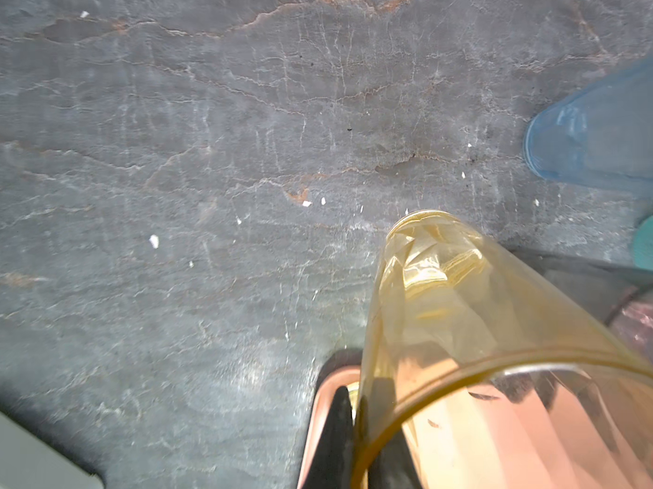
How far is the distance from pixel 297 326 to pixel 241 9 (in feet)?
0.816

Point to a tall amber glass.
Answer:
[497, 349]

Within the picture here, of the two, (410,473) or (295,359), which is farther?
(295,359)

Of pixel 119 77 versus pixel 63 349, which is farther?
pixel 63 349

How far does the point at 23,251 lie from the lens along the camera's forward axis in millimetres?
290

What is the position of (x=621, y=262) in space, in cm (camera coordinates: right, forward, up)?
(27.8, 26.5, -1.6)

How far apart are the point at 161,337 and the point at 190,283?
0.053 meters

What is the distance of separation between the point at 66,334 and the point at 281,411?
19.3 centimetres

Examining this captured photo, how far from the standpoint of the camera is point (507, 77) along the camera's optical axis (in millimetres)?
244

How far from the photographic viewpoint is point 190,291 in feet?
0.947

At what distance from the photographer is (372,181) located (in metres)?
0.264

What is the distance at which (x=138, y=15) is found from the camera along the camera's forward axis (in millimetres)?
253

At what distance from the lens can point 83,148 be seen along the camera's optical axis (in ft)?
0.896

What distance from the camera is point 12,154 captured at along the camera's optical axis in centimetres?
27.7

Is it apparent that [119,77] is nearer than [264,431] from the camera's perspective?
Yes

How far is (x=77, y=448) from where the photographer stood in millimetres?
318

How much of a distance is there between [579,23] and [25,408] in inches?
22.43

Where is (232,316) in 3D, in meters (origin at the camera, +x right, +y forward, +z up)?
(-0.080, 0.291, -0.058)
